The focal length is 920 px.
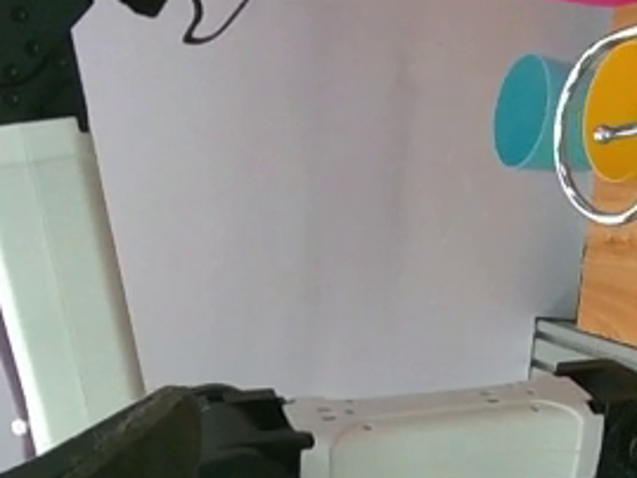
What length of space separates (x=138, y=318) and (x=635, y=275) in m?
0.43

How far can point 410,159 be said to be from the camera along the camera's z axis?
87.0 centimetres

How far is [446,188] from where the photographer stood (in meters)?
0.88

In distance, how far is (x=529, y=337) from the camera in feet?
3.02

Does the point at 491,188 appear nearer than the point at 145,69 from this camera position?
No

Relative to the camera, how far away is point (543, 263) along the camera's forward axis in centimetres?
92.0

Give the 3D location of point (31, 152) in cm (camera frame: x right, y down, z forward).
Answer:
(-12.2, -3.7, 42.4)

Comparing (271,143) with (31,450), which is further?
(271,143)

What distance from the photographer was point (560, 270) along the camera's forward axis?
0.93 m

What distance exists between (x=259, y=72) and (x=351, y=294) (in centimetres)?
21.6

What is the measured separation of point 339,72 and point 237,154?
119 mm

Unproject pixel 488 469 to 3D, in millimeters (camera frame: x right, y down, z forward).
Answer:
(102, 138, 538)

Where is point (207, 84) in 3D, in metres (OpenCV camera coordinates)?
(-0.091, -0.130, 0.814)

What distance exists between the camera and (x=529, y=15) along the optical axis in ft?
2.93

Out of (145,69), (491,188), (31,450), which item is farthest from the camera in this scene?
(491,188)

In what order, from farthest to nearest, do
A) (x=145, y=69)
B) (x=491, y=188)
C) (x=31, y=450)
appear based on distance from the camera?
(x=491, y=188)
(x=145, y=69)
(x=31, y=450)

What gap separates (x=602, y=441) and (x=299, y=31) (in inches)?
18.00

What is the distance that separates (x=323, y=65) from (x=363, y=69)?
3.8 centimetres

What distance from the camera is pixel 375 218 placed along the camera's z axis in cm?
86.6

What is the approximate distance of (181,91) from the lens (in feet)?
2.65

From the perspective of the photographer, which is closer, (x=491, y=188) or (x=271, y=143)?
(x=271, y=143)

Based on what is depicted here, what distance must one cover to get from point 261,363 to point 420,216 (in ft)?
0.66

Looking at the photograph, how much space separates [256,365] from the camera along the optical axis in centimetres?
84.6
